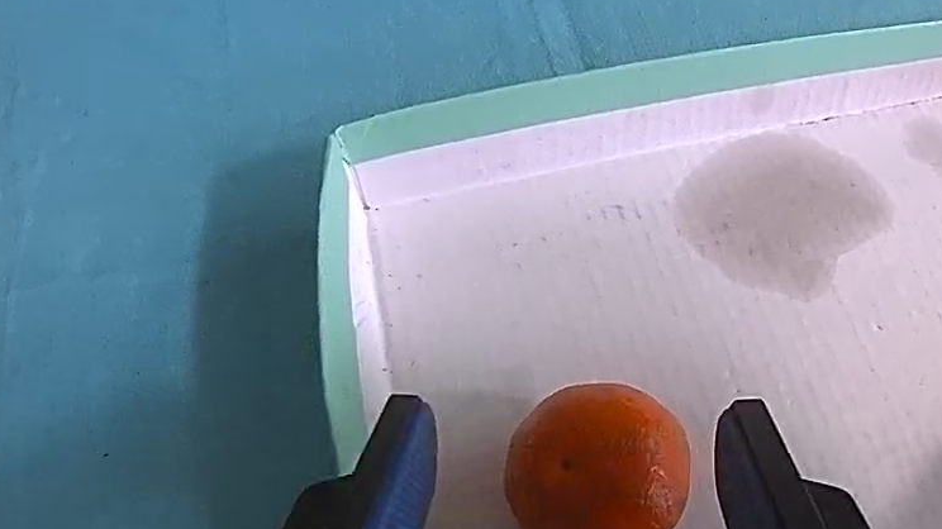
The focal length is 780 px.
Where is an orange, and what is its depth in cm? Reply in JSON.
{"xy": [600, 458], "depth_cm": 13.5}
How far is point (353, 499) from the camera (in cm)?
9.2
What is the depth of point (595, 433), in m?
0.14
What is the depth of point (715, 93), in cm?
20.6
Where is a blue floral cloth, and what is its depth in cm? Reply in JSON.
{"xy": [31, 253], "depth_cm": 19.2}
